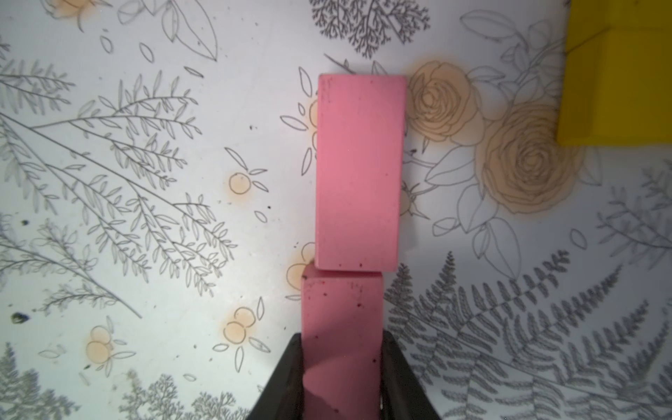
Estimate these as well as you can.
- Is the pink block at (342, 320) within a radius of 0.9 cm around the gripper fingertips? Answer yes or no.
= No.
